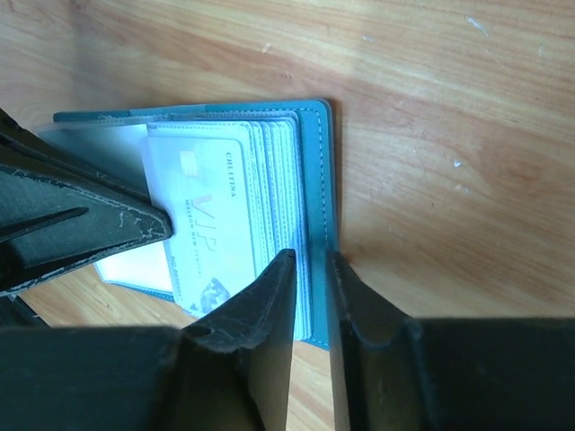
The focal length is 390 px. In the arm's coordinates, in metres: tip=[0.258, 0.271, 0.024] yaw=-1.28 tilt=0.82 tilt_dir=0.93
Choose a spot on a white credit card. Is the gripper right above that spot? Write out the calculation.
White credit card: at (196, 179)
Where the gripper would land: (305, 255)
Gap right in the image ≈ -0.045 m
Gap up in the image ≈ 0.029 m
Image right, in the arm's axes = (cos(yaw), sin(yaw)) = (cos(-1.28), sin(-1.28)) = (0.287, -0.958)
Image up, in the arm's axes = (-sin(yaw), cos(yaw)) = (0.958, 0.287)
Move = gap right · image right + gap up · image up = -0.045 · (0.287, -0.958) + 0.029 · (0.958, 0.287) = (0.015, 0.051) m
Target = tip + move = (0.258, 0.271) + (0.015, 0.051) = (0.273, 0.322) m
Length of the move = √(0.015² + 0.051²) = 0.053 m
Lined up (within 0.02 m)? 0.053 ≥ 0.02, so no
